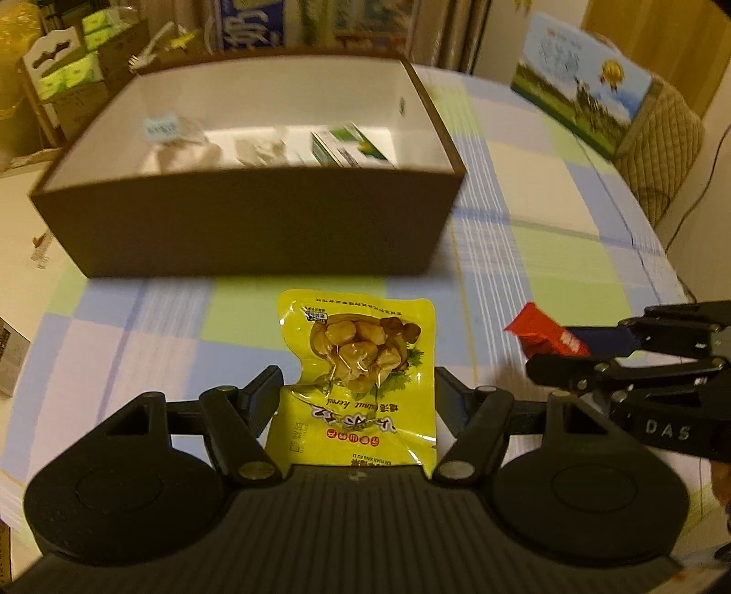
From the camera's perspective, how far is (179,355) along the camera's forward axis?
236mm

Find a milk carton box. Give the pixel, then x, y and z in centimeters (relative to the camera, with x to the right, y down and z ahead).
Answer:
[580,108], at (42.4, -34.3, 47.9)

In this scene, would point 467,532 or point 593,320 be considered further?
point 593,320

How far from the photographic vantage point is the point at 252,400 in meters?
0.110

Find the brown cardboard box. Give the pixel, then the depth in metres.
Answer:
(255, 237), 0.241 metres

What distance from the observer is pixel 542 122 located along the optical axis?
527mm

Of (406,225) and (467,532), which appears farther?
(406,225)

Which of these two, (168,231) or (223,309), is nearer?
(168,231)

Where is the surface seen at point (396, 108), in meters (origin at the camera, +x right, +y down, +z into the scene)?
(0.046, -0.224, 0.381)

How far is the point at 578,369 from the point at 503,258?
0.198m

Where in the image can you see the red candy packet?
[544,336]

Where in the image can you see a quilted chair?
[663,154]

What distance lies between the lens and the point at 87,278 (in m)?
0.262

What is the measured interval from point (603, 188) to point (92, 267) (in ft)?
2.266

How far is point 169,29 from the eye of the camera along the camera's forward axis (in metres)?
0.790

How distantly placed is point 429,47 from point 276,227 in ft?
4.783

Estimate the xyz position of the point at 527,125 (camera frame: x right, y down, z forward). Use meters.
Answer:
(0.301, -0.291, 0.504)

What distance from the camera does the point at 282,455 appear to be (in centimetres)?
12.9

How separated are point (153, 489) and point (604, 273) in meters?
0.439

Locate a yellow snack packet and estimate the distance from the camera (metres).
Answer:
(360,365), 0.145 metres

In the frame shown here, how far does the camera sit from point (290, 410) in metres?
0.139

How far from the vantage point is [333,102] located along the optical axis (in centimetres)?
38.4
